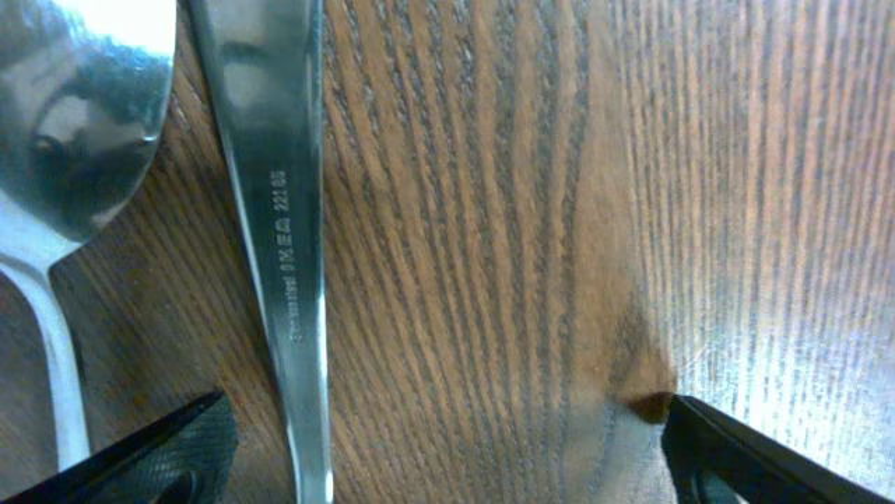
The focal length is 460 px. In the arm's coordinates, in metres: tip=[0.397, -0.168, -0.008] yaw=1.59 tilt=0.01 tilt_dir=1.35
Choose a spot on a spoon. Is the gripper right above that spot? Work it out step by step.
Spoon: pixel (86, 48)
Where the gripper would land: (442, 410)
Error right in the image ≈ -0.047 m
Error up in the image ≈ 0.071 m
Image right, in the arm's axes = (cos(yaw), sin(yaw)) = (cos(1.59), sin(1.59)) = (-0.019, 1.000)
Image up, in the arm's axes = (-sin(yaw), cos(yaw)) = (-1.000, -0.019)
Move = error right × image right + error up × image up = -0.047 × (-0.019, 1.000) + 0.071 × (-1.000, -0.019) = (-0.070, -0.048) m
Goal = tip + move = (0.397, -0.168) + (-0.070, -0.048) = (0.327, -0.216) m
Distance to move = √((-0.070)² + (-0.048)²) = 0.085 m
Lined up (within 0.02 m)? 0.085 ≥ 0.02, so no
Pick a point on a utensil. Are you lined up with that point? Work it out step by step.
Utensil: pixel (259, 35)
Where the gripper would land: (442, 410)
Error right in the image ≈ -0.026 m
Error up in the image ≈ 0.073 m
Image right, in the arm's axes = (cos(yaw), sin(yaw)) = (cos(1.59), sin(1.59)) = (-0.019, 1.000)
Image up, in the arm's axes = (-sin(yaw), cos(yaw)) = (-1.000, -0.019)
Move = error right × image right + error up × image up = -0.026 × (-0.019, 1.000) + 0.073 × (-1.000, -0.019) = (-0.073, -0.027) m
Goal = tip + move = (0.397, -0.168) + (-0.073, -0.027) = (0.324, -0.195) m
Distance to move = √((-0.073)² + (-0.027)²) = 0.078 m
Lined up (within 0.02 m)? 0.078 ≥ 0.02, so no
